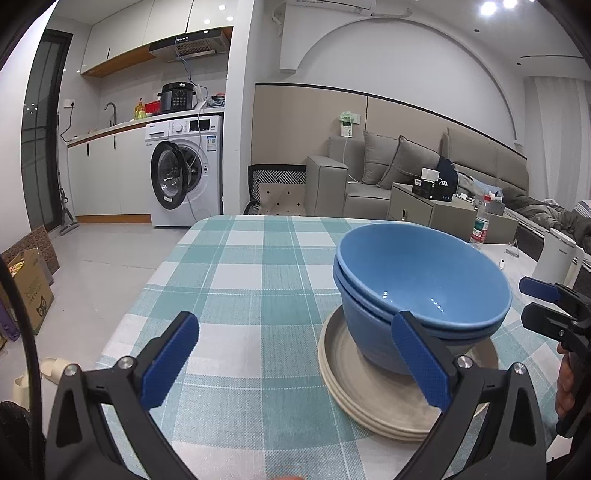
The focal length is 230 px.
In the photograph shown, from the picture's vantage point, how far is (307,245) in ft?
1.54

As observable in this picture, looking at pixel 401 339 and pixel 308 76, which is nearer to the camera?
pixel 401 339

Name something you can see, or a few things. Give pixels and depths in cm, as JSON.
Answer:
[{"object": "washing machine", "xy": [184, 173], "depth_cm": 125.4}]

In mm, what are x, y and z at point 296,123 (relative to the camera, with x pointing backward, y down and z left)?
(-1882, -1044, -8)

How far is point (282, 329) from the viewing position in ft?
0.83

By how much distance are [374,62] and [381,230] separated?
232.6cm

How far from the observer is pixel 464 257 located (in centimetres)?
20.2

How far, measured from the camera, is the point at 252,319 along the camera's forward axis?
26.5 cm

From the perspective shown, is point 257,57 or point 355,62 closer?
point 257,57

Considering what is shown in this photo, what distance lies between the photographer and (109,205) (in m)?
1.62

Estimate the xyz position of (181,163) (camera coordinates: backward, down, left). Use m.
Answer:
(-1.224, -0.471, 0.691)

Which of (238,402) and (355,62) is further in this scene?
(355,62)

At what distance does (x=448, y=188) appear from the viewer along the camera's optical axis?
2.810 feet

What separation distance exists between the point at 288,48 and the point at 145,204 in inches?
73.17

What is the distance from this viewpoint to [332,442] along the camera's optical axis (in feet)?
0.42

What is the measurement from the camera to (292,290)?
1.072 feet

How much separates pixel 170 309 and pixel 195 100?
190.6 cm

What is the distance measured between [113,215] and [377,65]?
9.479ft
